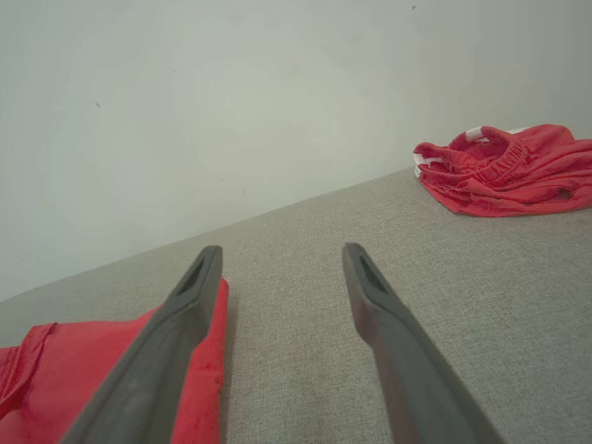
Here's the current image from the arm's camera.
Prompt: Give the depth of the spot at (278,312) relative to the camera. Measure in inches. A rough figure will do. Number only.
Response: 10

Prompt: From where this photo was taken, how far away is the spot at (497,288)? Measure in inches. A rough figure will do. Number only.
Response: 8

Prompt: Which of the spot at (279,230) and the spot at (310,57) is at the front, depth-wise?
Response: spot at (279,230)

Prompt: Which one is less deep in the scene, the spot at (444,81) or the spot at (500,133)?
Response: spot at (500,133)

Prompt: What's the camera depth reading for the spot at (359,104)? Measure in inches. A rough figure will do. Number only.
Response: 22

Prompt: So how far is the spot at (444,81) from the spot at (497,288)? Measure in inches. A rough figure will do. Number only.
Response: 19

